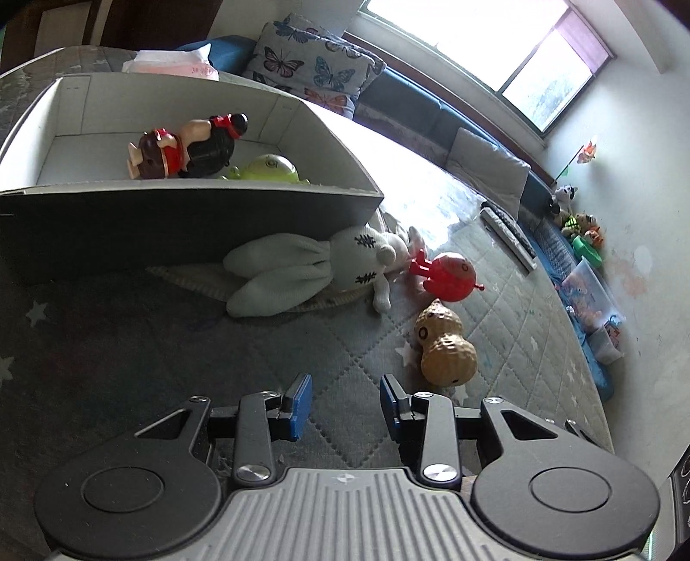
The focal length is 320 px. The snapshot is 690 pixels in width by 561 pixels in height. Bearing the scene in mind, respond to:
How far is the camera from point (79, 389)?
0.123 metres

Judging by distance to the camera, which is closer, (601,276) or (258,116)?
(258,116)

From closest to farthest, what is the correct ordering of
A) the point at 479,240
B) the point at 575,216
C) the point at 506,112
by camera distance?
the point at 479,240
the point at 575,216
the point at 506,112

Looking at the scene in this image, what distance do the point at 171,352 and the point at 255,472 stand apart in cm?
13.1

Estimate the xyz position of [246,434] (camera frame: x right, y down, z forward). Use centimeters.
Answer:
(-2.7, 3.5, 7.9)

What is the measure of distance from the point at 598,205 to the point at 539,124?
1179 millimetres

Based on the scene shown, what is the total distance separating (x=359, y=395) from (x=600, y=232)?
2.500 m

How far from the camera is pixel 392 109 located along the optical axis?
1.661 meters

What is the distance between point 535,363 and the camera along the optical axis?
0.369 meters

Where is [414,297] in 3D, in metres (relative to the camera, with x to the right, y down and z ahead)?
(0.066, -0.007, 0.310)

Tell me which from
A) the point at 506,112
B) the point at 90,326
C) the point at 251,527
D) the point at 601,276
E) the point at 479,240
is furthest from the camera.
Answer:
the point at 506,112

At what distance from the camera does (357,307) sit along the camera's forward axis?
264 millimetres

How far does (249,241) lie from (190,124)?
4.54 inches

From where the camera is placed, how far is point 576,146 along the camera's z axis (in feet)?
6.725

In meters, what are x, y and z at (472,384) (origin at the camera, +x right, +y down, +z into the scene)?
(0.118, 0.075, 0.279)

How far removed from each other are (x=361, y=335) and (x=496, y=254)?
1.247 feet

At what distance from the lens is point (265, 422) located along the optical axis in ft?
0.280

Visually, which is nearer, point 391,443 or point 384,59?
point 391,443

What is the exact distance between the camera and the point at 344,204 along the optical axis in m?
0.234

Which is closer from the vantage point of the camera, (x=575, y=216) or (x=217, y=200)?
(x=217, y=200)

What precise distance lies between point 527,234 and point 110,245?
2.444 metres

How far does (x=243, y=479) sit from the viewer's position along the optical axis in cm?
6.0

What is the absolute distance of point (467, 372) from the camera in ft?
0.765
